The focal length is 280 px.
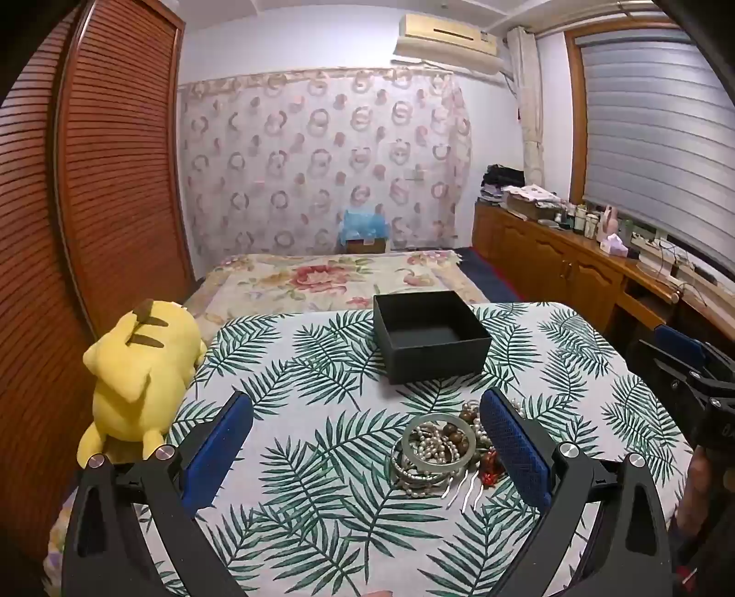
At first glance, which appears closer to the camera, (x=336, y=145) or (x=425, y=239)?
(x=336, y=145)

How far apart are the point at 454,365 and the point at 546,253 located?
61.77 inches

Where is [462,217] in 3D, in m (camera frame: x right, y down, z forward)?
(0.822, -0.822, 2.260)

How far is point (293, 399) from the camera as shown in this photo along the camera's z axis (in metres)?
0.32

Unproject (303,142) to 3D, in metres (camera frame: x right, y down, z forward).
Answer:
(-0.476, -1.267, 1.795)

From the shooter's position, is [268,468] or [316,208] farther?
[316,208]

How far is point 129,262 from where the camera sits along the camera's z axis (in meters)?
0.71

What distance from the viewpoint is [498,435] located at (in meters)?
0.09

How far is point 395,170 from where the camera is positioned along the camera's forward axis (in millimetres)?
2006

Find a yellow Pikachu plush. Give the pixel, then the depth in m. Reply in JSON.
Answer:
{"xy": [138, 372], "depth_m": 0.413}

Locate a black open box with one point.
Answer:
(432, 340)

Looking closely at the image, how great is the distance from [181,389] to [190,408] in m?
0.33

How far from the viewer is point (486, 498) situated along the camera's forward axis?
0.20m

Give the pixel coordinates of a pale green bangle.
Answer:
[439, 443]

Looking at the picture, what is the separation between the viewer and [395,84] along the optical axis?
1642 millimetres

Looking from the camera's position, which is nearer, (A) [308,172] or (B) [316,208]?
(A) [308,172]

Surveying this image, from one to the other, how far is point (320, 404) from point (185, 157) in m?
2.31

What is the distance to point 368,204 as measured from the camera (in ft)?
6.96

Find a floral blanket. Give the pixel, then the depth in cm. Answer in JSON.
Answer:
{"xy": [322, 276], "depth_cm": 131.6}

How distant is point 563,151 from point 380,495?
93.38 inches

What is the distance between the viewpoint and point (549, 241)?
56.24 inches

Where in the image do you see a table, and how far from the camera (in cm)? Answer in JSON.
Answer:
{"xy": [322, 368], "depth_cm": 36.3}
